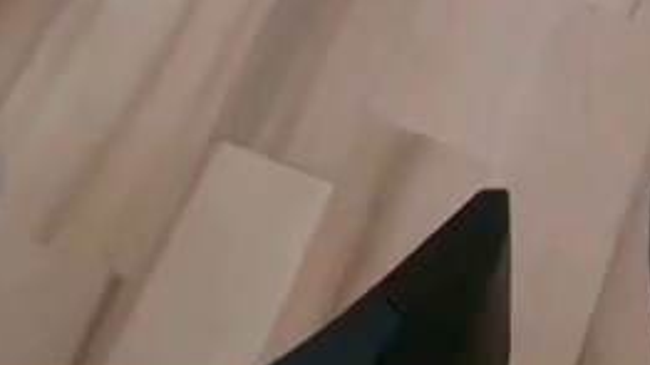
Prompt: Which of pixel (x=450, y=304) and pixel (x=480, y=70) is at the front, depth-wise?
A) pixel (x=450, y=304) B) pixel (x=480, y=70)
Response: A

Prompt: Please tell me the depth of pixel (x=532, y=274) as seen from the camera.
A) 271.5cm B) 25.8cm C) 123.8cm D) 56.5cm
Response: B

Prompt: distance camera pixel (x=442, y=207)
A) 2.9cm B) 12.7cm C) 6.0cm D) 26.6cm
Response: D

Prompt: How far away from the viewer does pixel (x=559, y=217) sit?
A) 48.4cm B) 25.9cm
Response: B

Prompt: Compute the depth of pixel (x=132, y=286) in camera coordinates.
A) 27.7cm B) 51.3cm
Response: A

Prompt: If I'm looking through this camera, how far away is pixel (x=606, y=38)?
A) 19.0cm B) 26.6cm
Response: B

